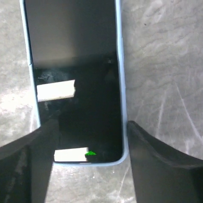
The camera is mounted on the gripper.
* **range to the black-screened phone at (77, 97):** 0.15m.
* **the black-screened phone at (77, 97) horizontal side vs hand:** Left.
